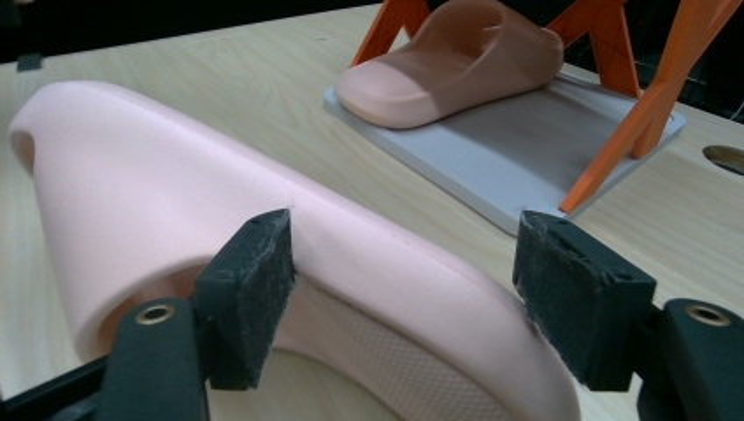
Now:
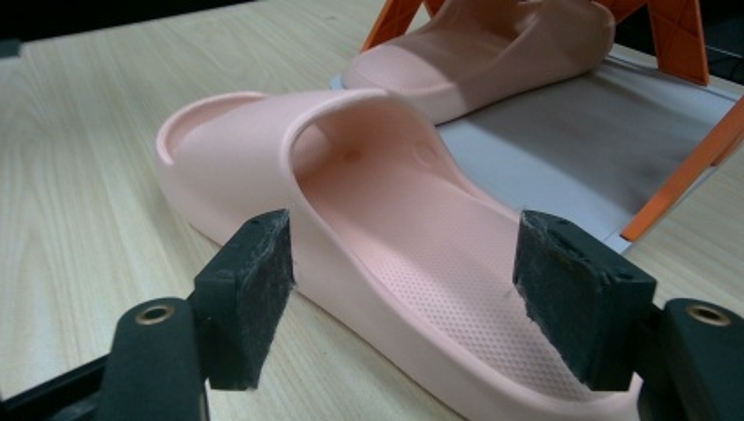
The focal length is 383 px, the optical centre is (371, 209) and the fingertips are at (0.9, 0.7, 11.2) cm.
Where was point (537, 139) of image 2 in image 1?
[498, 139]
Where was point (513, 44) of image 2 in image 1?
[477, 61]
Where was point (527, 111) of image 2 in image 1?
[490, 117]
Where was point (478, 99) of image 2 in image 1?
[449, 106]
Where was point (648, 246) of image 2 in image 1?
[583, 219]
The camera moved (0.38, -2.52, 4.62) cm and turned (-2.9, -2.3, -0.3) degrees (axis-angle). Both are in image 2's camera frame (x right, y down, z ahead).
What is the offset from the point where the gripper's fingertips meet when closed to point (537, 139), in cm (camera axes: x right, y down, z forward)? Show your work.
Match in image 1: (498, 139)
Lens distortion: small
Corrected for the turn = (498, 139) rotated by (2.9, 2.3, 0.3) degrees = (517, 118)
Disparity in y = 118 - 139 = -21 px
Pixels from centre = 118 - 209 = -91 px
Depth = (focal length · move down - pixels from centre · move ahead) / disparity = (383 · (-2.52) - (-91) · 4.62) / (-21) = (-965.16 - (-420.42)) / (-21) = -544.74 / (-21) = 25.9 cm
Right of the camera = (x - centre x) · depth / focal length = (537 - 371) · 25.9 / 383 = 11.2 cm
Down from the camera = (y - centre y) · depth / focal length = (139 - 209) · 25.9 / 383 = -4.7 cm
From the fingertips = (right, down, depth) - fingertips = (11.2, -4.7, 25.9) - (0.9, 0.7, 11.2) = (10.3, -5.4, 14.7) cm
Would the fingertips close on that exact spot? no
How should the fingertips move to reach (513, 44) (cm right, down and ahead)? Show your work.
Match in image 1: (477, 61)
Lens distortion: small
Corrected for the turn = (477, 61) rotated by (2.9, 2.3, 0.3) degrees = (497, 37)
Disparity in x = 497 - 513 = -16 px
Pixels from centre = 497 - 371 = 126 px
Depth = (focal length · move right - pixels from centre · move ahead) / disparity = (383 · 0.38 - 126 · 4.62) / (-16) = (145.54 - 582.12) / (-16) = -436.58 / (-16) = 27.3 cm
Right of the camera ≈ 10.2 cm
Down from the camera ≈ -11.9 cm
From the fingertips = (right, down, depth) - fingertips = (10.2, -11.9, 27.3) - (0.9, 0.7, 11.2) = (9.3, -12.6, 16.1) cm
Would the fingertips close on that exact spot? no
